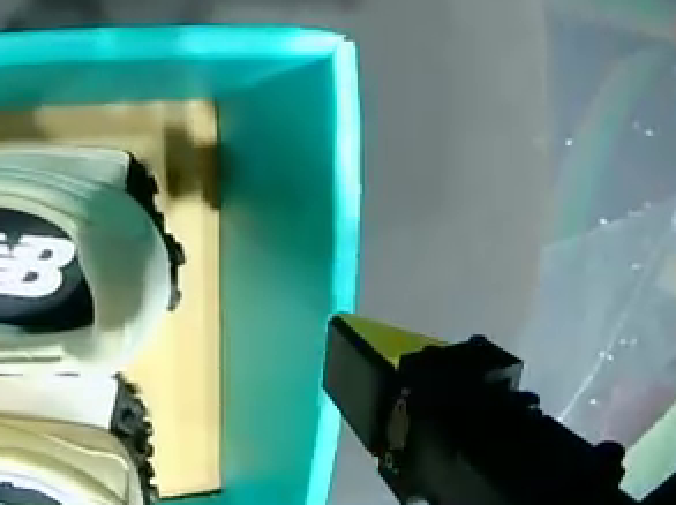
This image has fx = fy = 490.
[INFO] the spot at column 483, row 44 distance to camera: 327 mm
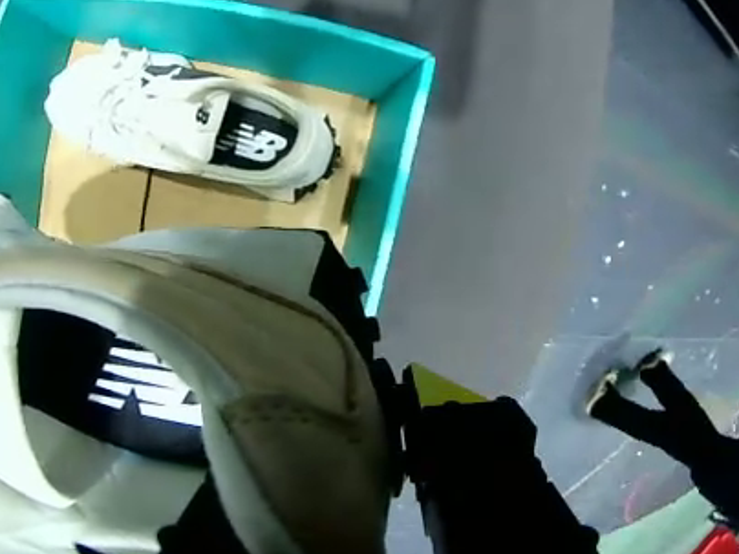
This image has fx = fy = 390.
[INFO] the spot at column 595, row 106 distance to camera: 402 mm
